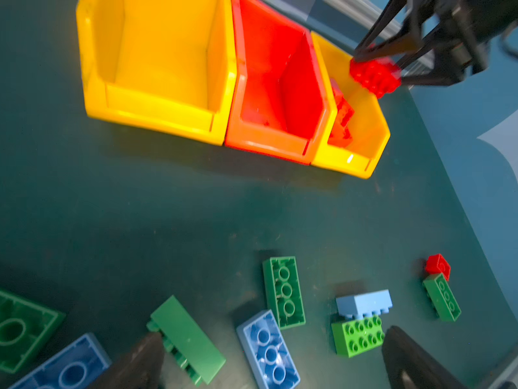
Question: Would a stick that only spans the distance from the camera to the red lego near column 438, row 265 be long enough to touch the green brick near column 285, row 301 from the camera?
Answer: Yes

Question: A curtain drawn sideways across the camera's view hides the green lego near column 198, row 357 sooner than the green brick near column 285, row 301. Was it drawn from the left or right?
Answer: Left

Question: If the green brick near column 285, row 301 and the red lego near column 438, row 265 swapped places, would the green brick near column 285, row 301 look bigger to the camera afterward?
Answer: No

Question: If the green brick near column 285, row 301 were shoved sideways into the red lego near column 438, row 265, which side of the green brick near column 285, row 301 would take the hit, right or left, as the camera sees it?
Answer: Right

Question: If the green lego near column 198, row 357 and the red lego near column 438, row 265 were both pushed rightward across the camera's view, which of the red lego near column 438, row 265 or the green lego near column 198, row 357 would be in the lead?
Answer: The red lego

